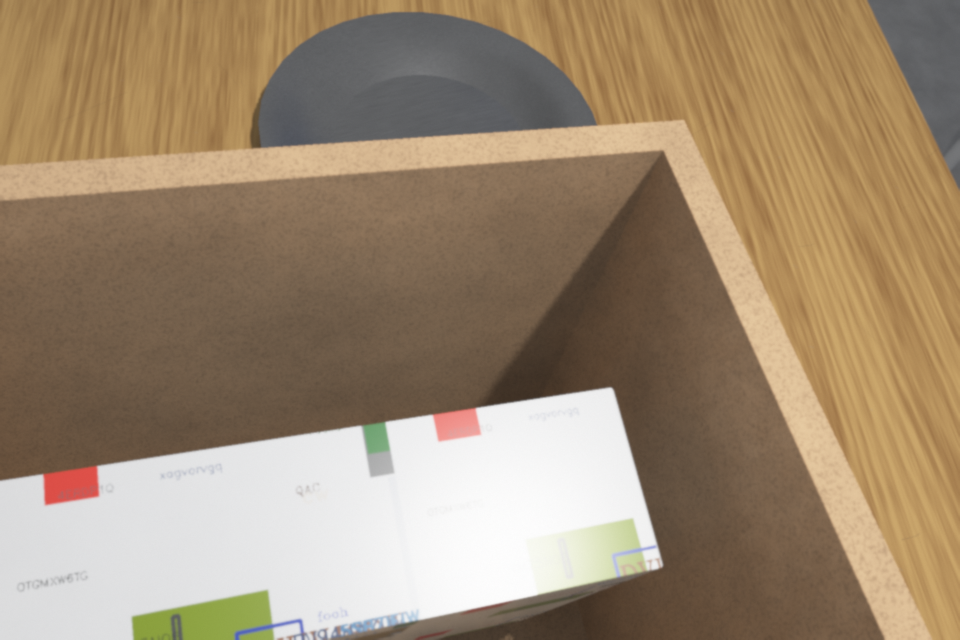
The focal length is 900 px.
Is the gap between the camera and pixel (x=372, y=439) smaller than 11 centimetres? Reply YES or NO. NO.
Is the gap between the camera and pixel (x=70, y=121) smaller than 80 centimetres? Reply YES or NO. YES.
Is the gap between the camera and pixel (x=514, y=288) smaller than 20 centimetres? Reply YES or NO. NO.
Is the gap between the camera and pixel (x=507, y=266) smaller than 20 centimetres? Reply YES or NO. NO.
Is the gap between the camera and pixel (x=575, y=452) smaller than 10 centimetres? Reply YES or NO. NO.
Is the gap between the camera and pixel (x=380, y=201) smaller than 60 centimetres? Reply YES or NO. YES.
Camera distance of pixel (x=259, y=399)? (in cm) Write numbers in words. Thirty-eight centimetres.
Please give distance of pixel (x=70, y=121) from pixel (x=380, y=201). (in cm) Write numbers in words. Thirty-four centimetres.
